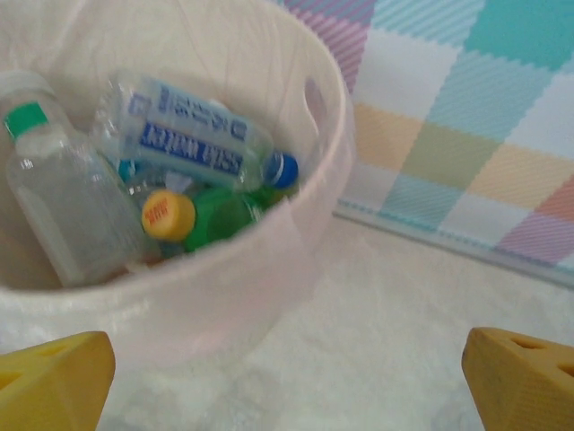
Give me the position of the bottle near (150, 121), taking the gripper's closed fingertip point as the reference, in millimetres along the camera axes (x forward, y right, z up). Answer: (135, -88, 97)
